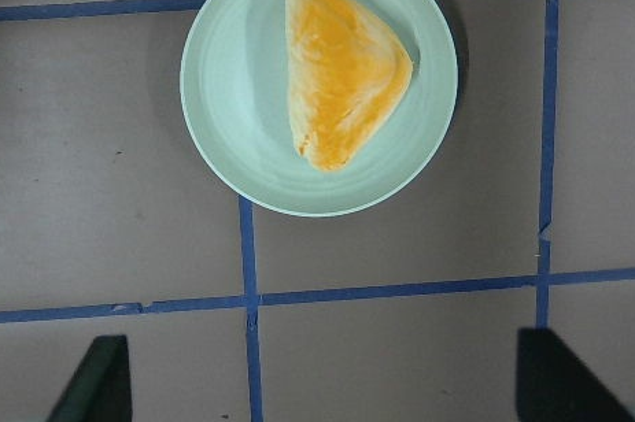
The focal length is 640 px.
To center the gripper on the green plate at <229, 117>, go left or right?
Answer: left
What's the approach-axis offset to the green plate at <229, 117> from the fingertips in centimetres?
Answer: approx. 31.3 centimetres
